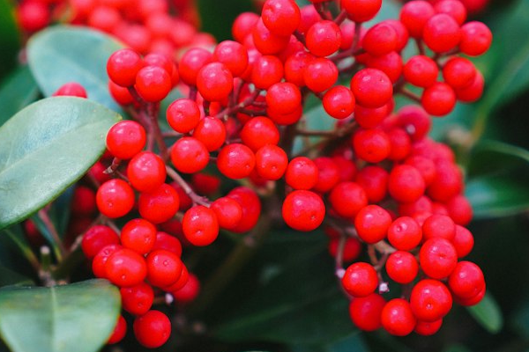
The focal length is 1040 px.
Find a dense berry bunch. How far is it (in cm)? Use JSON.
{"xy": [289, 157], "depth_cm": 22.8}
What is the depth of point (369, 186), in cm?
22.1
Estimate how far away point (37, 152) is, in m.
0.20
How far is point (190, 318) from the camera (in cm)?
25.8
